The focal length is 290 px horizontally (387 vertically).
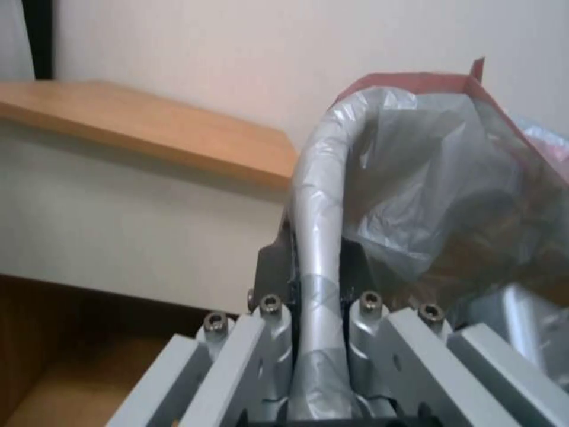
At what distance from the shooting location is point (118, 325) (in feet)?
2.115

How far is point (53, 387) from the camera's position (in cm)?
50.5

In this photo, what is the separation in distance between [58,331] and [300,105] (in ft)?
1.981

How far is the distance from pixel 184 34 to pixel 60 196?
0.393 metres

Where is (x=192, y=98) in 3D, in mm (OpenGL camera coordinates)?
(-204, 201, -641)

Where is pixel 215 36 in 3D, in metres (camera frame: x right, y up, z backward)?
(-0.147, 0.292, -0.616)

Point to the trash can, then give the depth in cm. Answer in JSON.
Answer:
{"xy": [317, 201], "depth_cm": 12.0}

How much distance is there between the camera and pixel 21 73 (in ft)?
1.674

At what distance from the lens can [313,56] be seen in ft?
2.131

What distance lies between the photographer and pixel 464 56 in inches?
26.91

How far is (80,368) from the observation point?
1.786 ft

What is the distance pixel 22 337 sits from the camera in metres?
0.455

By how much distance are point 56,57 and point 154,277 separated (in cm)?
50.8

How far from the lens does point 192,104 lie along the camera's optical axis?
0.644 m

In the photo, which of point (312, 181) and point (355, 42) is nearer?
point (312, 181)

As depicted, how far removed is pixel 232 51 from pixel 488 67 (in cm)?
61.2

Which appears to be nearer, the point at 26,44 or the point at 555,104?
the point at 26,44

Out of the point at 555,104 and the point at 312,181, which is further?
the point at 555,104
